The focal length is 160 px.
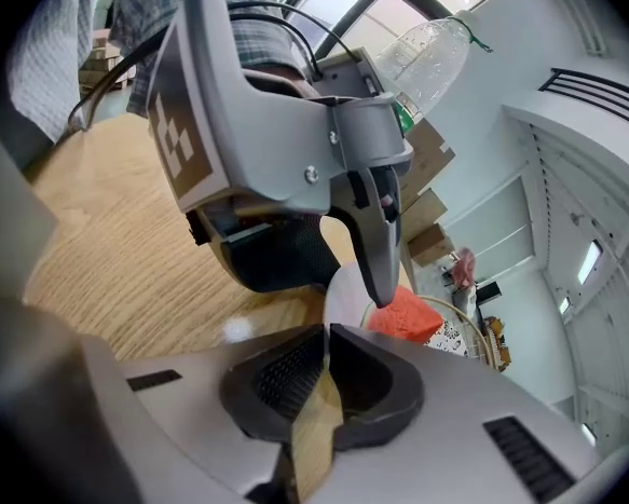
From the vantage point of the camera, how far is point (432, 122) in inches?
53.11

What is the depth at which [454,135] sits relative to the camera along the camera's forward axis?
4.424ft

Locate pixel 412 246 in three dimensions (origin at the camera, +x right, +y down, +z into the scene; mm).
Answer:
(1707, -88, 2562)

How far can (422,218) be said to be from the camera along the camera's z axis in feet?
7.631

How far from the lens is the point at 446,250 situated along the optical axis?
222.3 centimetres

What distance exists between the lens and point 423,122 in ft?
4.248

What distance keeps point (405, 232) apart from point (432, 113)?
1.840 metres

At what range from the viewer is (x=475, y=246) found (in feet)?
8.860

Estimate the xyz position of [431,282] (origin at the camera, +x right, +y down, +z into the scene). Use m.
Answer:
(2.109, 0.567, 2.541)

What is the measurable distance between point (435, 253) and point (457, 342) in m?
2.481

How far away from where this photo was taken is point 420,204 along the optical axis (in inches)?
85.48

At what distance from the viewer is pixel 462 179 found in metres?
1.726
